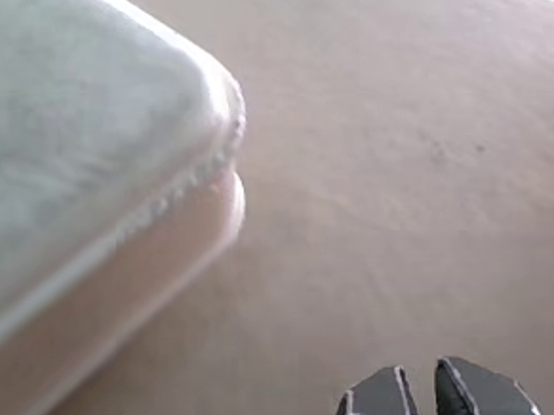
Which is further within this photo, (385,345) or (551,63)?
(551,63)

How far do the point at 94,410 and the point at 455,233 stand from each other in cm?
7.0

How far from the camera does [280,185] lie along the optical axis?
0.460ft

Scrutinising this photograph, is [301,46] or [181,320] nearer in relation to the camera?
[181,320]

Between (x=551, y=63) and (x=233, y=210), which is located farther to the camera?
(x=551, y=63)

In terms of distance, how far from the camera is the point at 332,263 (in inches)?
5.09

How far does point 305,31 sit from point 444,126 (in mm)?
39

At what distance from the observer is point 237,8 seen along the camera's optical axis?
0.17 metres

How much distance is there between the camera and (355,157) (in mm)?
147

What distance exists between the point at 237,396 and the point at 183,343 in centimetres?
1.2

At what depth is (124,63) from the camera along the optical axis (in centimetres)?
11.3

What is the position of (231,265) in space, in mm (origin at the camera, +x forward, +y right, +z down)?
(127, -8, 10)

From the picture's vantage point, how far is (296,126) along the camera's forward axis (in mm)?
151

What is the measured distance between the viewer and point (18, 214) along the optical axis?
0.319 ft

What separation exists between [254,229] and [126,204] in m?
0.04

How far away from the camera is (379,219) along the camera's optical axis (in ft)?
0.45

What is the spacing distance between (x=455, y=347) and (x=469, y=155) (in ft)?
0.15

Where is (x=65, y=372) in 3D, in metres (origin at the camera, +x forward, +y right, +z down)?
(0.105, -0.029, 0.023)

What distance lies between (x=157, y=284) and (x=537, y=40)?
0.11 meters

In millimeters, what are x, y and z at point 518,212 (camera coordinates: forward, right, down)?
(140, 46, 1)

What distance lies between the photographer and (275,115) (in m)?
0.15
